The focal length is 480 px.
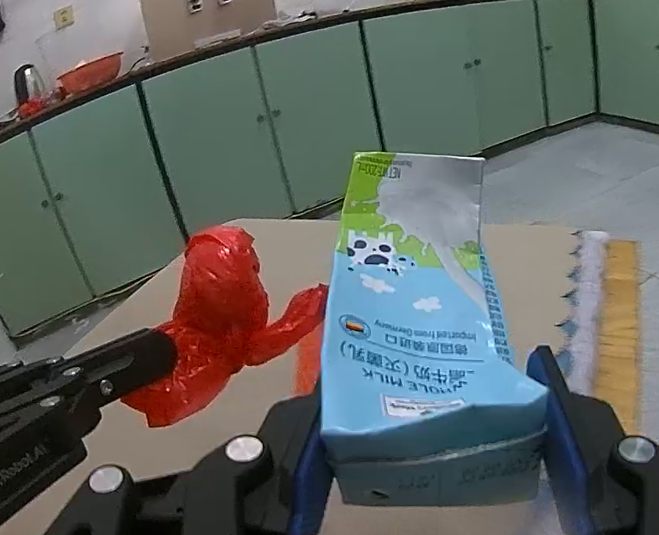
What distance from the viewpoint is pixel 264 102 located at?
1672mm

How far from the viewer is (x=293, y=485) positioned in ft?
0.252

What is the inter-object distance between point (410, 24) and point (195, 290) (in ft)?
6.060

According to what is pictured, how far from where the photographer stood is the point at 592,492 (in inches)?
2.44

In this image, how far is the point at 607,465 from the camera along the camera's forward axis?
0.216 ft

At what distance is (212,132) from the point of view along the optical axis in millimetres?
1652

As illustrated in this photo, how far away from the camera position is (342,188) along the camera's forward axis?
75.44 inches

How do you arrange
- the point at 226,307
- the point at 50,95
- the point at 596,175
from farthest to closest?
1. the point at 596,175
2. the point at 50,95
3. the point at 226,307

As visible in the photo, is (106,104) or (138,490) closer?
(138,490)

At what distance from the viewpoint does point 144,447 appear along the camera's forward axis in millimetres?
341

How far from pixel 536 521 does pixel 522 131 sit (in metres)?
2.214

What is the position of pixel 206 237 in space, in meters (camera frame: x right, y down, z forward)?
(-0.054, -0.012, 0.205)

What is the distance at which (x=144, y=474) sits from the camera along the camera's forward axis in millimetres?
316

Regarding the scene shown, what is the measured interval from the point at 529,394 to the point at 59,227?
5.946ft

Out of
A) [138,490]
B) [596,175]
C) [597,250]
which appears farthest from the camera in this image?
[596,175]

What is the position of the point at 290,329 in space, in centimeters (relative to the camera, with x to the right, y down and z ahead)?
(-1.6, 2.5, 19.4)

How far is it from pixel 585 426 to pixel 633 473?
1.7 cm

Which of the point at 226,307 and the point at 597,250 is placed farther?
the point at 597,250

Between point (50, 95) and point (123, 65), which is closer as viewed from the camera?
point (50, 95)

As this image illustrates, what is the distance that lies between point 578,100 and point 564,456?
2.593 m

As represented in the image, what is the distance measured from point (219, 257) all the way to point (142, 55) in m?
2.052

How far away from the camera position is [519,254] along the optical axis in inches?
16.98

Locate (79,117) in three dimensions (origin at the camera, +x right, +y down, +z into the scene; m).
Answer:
(-0.901, -0.488, 1.450)
